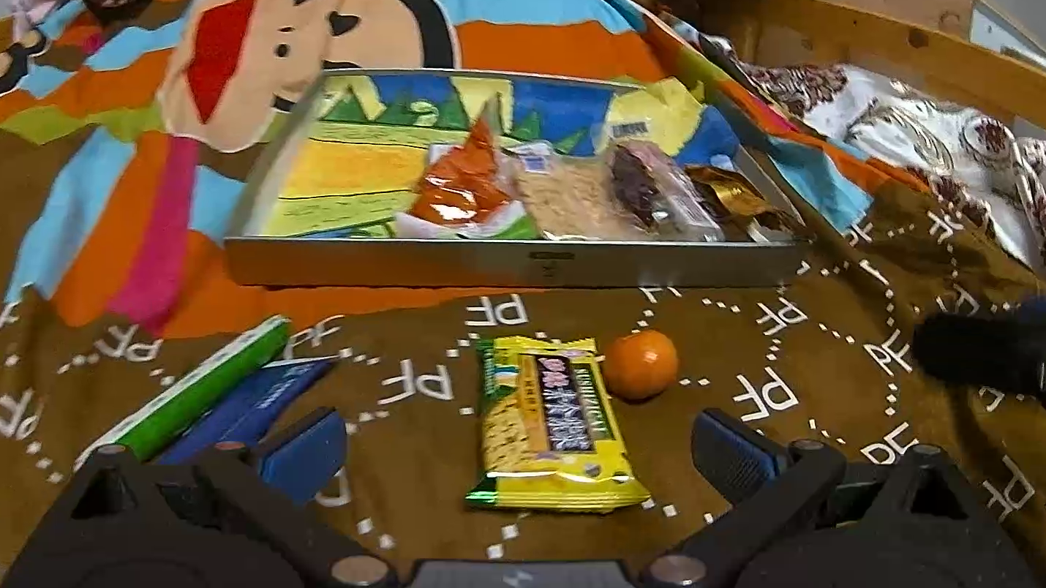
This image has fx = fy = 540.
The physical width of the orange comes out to 1.3 in.
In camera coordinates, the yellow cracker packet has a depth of 7.1 in.
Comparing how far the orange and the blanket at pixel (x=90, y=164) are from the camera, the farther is the blanket.
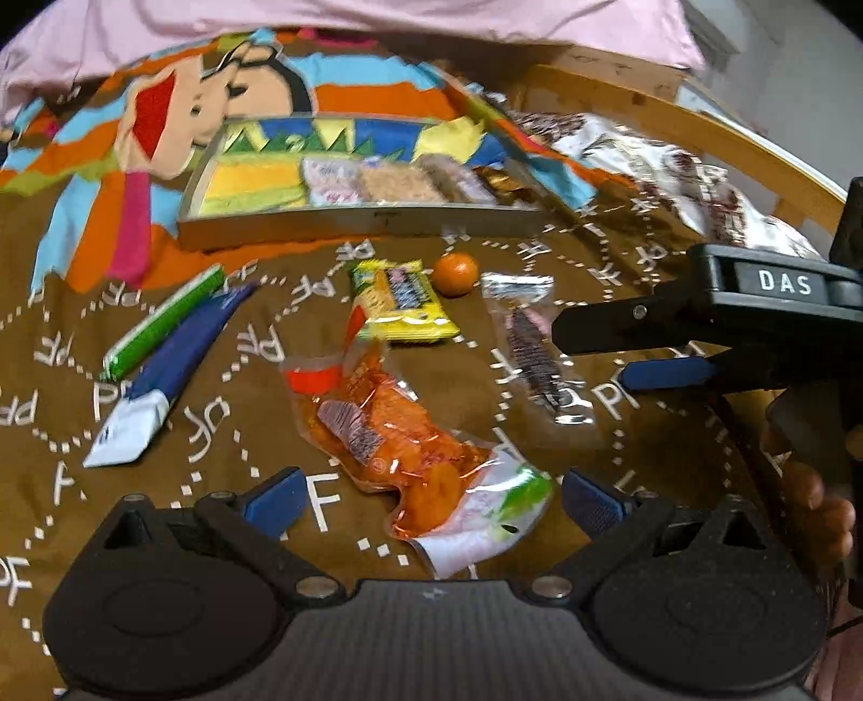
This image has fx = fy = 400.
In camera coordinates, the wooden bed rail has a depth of 25.2 in.
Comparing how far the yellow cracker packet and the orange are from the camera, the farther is the orange.
